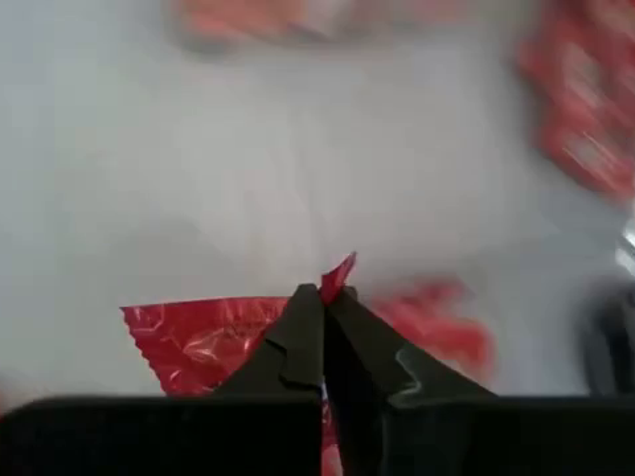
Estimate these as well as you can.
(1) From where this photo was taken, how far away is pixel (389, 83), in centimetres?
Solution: 31.4 cm
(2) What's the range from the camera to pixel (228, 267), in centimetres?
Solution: 27.6 cm
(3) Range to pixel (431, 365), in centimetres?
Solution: 6.8 cm
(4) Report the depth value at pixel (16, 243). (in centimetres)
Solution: 23.7 cm
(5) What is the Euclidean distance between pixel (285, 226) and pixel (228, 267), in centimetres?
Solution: 4.7 cm
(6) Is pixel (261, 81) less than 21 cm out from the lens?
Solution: no
